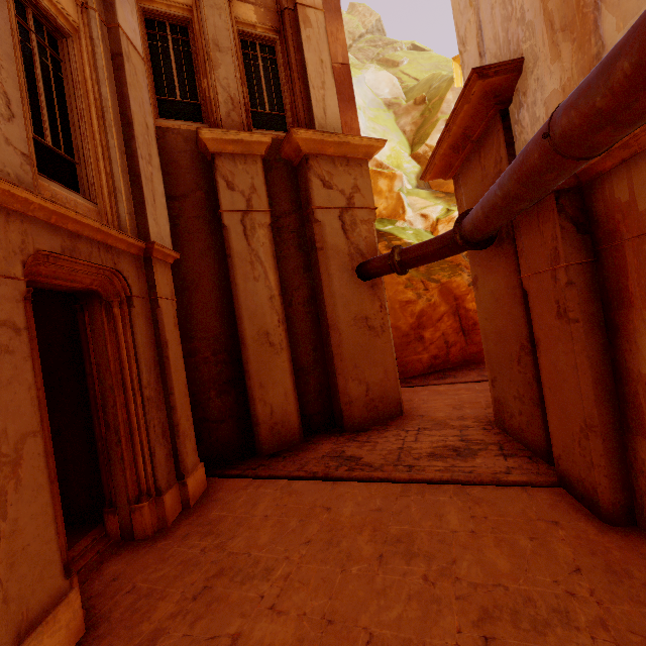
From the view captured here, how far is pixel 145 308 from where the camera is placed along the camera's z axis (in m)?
5.51

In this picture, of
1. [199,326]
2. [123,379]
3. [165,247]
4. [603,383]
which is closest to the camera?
[603,383]

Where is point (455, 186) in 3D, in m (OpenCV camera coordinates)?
(2.98, -3.07, 7.26)

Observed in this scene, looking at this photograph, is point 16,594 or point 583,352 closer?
point 16,594

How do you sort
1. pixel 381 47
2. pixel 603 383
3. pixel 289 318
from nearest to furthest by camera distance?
pixel 603 383
pixel 289 318
pixel 381 47

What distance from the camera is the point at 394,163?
1920 centimetres

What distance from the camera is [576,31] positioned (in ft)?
11.5

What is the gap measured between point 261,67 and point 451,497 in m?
10.9

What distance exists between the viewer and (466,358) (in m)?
15.1

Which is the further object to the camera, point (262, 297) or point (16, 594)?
point (262, 297)

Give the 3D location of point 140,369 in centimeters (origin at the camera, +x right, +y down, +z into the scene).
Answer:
(-292, 75, 517)

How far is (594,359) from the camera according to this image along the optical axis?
3.67 m

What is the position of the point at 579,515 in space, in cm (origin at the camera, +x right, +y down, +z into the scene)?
(313, 235, 394)

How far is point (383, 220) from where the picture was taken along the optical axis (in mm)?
17328

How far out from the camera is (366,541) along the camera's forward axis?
4062 mm

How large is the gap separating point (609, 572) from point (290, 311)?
22.8ft

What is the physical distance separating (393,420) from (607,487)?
16.8ft

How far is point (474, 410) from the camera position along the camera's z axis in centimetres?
837

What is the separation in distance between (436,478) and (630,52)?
528cm

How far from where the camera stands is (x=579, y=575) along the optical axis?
10.2 feet

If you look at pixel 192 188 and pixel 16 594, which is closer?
pixel 16 594

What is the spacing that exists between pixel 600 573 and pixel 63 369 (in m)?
7.46

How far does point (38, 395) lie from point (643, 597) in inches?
240
